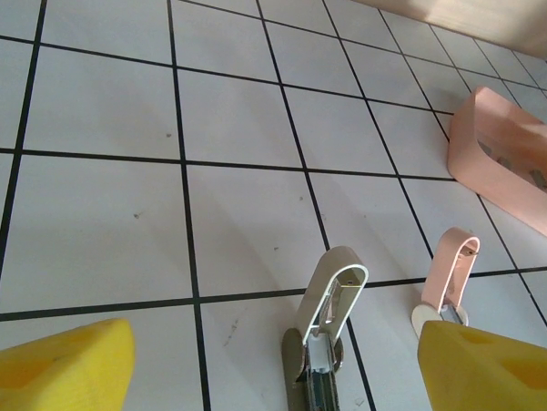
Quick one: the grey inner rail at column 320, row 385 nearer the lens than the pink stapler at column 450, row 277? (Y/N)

Y

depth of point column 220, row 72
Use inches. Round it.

13 inches, roughly.

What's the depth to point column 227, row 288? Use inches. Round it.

9 inches.

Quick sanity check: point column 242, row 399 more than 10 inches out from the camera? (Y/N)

N

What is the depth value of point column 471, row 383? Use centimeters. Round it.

About 7 centimeters from the camera.

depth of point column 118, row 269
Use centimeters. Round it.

20 centimeters or so.

